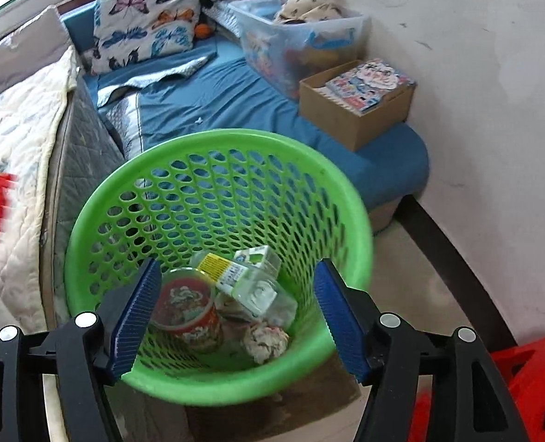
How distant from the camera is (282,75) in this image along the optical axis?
0.77 meters

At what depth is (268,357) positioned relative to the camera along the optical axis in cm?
35.4

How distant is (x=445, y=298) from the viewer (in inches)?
31.70

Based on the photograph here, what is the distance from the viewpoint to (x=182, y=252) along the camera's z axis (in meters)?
0.40

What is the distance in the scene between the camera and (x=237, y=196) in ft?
1.20

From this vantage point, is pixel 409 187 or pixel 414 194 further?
pixel 414 194

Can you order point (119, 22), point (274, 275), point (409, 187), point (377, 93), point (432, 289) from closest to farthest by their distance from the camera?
point (274, 275) < point (377, 93) < point (409, 187) < point (432, 289) < point (119, 22)

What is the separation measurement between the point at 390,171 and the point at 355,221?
0.51m

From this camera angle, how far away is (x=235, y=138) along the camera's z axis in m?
0.30

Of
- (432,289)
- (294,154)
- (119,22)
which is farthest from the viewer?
(119,22)

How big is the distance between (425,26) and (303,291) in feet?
2.24

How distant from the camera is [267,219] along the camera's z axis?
1.270 ft

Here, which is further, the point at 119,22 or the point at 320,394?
the point at 119,22

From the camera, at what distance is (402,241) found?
93.2cm

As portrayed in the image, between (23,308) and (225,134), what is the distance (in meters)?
0.27

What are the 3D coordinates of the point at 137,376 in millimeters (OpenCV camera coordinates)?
(-87, 110, 160)

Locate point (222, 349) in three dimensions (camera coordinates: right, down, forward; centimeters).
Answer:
(-6.6, 18.7, 37.9)

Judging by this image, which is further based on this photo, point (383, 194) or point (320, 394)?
point (383, 194)

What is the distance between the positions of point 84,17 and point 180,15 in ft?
1.84

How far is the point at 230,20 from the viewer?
41.23 inches

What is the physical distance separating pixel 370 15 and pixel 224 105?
54.3 centimetres

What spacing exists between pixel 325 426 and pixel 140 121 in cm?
91.7

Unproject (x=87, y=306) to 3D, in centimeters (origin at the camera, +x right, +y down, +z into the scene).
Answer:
(-15.1, 7.6, 19.5)
